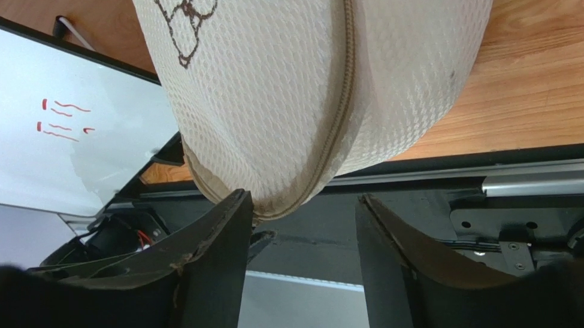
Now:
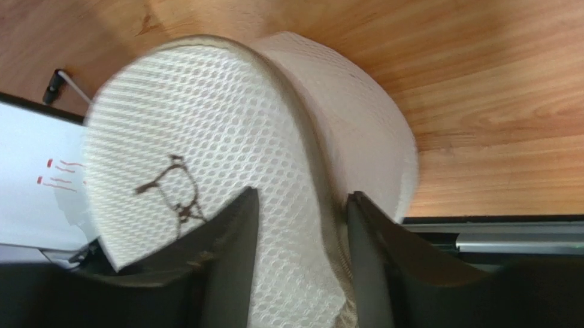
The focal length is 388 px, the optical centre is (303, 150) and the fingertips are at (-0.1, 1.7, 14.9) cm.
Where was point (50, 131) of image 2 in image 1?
[36, 62]
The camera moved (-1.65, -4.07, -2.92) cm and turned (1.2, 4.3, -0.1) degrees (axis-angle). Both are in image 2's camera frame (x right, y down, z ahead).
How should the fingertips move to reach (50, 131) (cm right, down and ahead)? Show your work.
In image 1: (36, 62)
Lens distortion: small
With the camera's turn undone = (36, 62) rotated by (-1.2, -4.3, 0.1) degrees = (-8, 65)
Parallax in y = 65 - 131 = -66 px
Pixels from centre = 65 - 150 = -85 px
Depth = (focal length * move down - pixels from centre * move ahead) / parallax = (388 * (-4.07) - (-85) * (-2.92)) / (-66) = (-1579.16 - 248.2) / (-66) = -1827.36 / (-66) = 27.7 cm
Right of the camera ~ -18.3 cm
Down from the camera ~ -1.4 cm
Offset = (right, down, depth) - fingertips = (-18.3, -1.4, 27.7) - (-0.1, 1.7, 14.9) = (-18.2, -3.1, 12.8) cm
Would closing now pinch that exact spot? no
